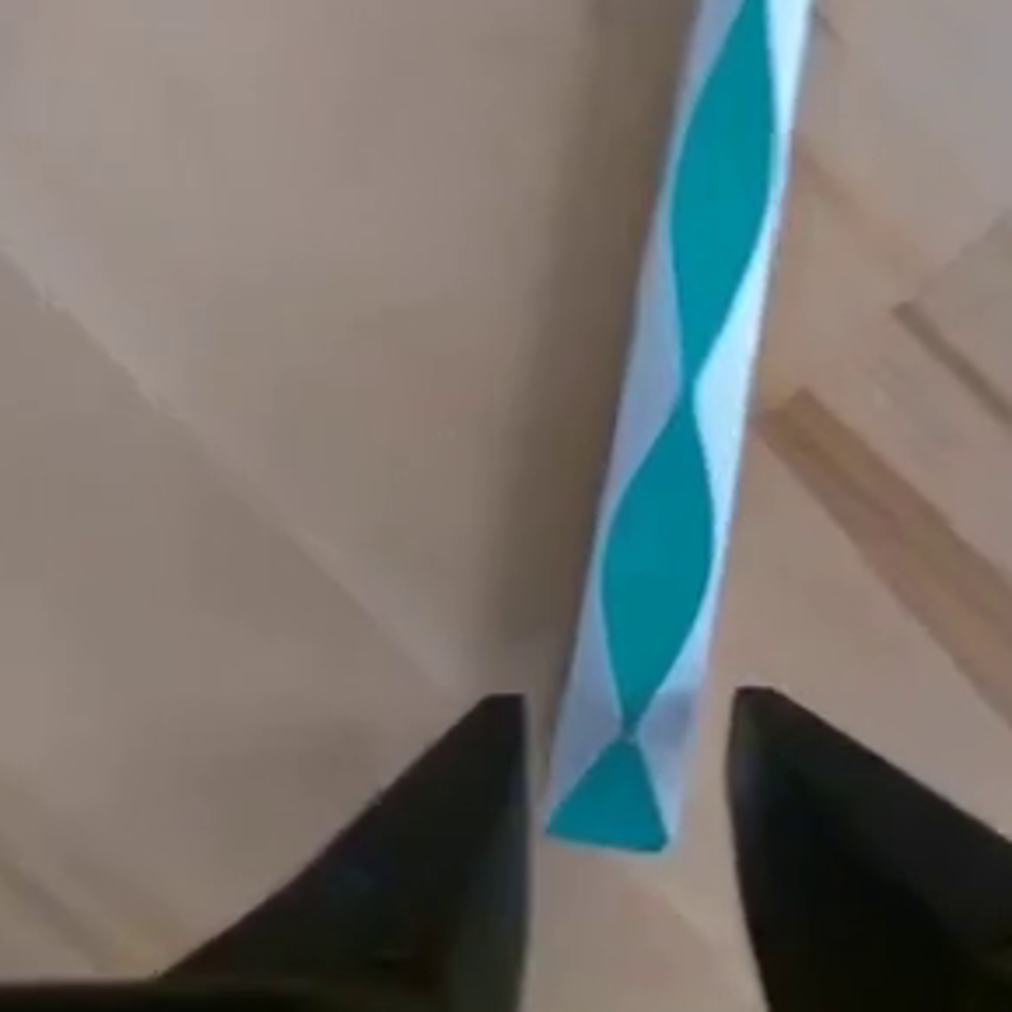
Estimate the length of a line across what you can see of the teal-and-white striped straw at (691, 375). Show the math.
Actual size ≈ 1.1 cm
Opposite edges: (625, 365), (752, 386)
Size in the image = √((752 − 625)² + (386 − 365)²) = 129 px
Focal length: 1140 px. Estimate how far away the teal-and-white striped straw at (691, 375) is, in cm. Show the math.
Distance = focal length × actual size ÷ size in the image = 1140 × 1.1 ÷ 129 = 9.7 cm
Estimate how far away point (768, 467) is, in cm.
11.5
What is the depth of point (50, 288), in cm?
11.7
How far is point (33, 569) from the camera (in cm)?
12.8
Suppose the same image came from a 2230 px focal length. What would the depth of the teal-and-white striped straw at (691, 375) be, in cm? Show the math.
Distance = focal length × actual size ÷ size in the image = 2230 × 1.1 ÷ 129 = 19.0 cm
